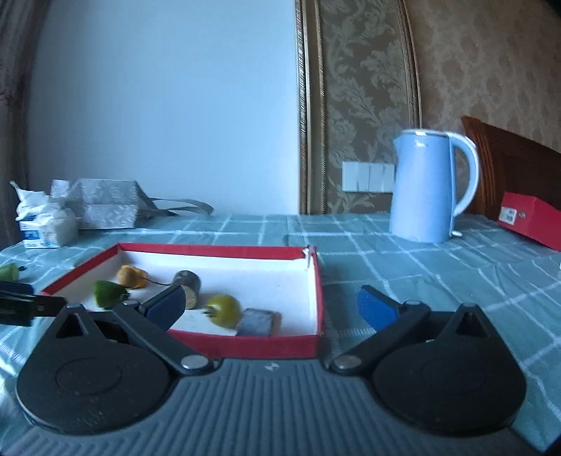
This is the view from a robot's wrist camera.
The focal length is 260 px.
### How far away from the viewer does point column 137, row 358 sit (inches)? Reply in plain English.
Point column 137, row 358 appears at a camera distance of 2.1 in.

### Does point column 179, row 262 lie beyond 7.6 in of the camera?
yes

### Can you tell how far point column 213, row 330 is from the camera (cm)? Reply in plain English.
Relative to the camera, point column 213, row 330 sits at a depth of 23.7 cm.

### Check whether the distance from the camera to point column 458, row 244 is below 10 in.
no

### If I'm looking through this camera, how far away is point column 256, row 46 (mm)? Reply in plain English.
In camera coordinates, point column 256, row 46 has a depth of 689 mm.

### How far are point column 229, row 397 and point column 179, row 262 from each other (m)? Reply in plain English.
The estimated distance from point column 179, row 262 to point column 229, row 397 is 0.355 m.

